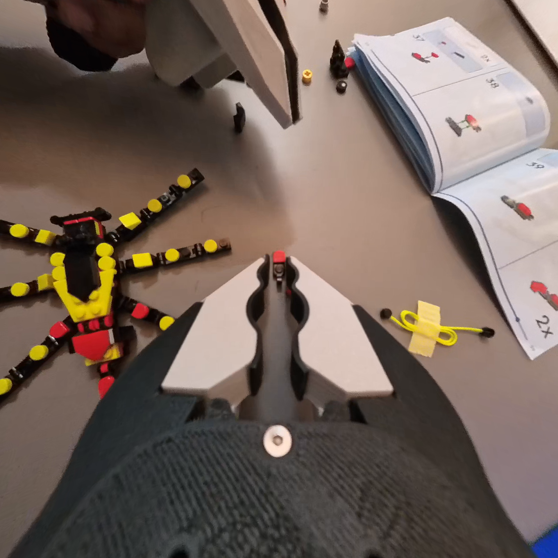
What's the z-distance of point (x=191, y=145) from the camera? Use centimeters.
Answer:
16.7 centimeters
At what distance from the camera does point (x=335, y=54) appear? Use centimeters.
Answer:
17.6 centimeters
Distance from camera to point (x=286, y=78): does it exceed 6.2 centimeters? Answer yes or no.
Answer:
Yes
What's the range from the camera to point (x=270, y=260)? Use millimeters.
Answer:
157 millimeters
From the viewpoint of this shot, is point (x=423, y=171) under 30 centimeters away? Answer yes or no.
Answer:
Yes
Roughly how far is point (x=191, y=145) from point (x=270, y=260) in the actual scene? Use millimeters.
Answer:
101 millimeters
